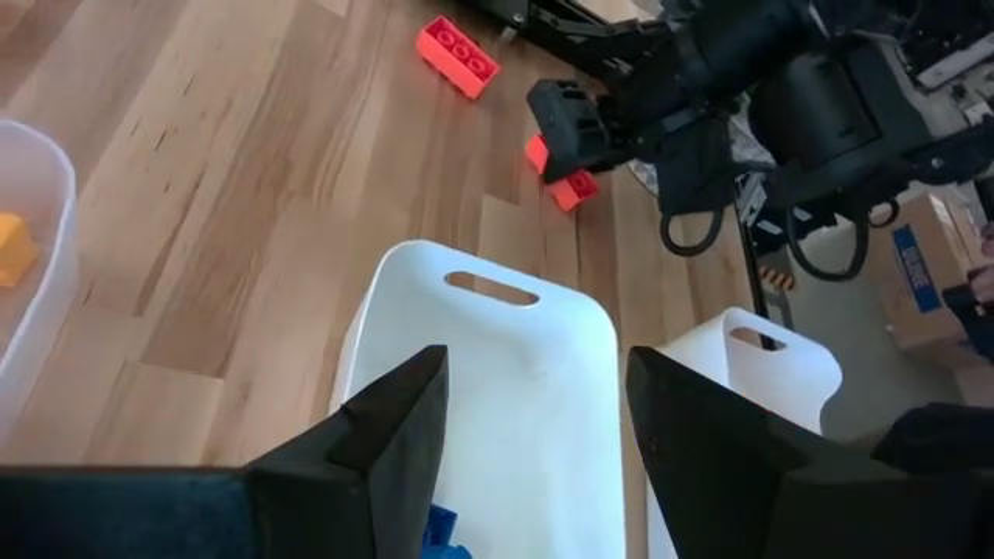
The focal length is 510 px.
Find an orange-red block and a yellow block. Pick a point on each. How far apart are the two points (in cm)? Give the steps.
Orange-red block: pixel (443, 45), depth ≈ 39.8 cm
Yellow block: pixel (25, 255), depth ≈ 22.1 cm
Gap in the image plane ≈ 24.2 cm
Depth gap = 39.8 - 22.1 = 17.7 cm
Total distance = √(gap in the image plane² + depth gap²) = √(24.2² + 17.7²) = 30.0 cm
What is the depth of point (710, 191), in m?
0.33
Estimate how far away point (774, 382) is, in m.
0.42
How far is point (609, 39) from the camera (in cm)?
49.7
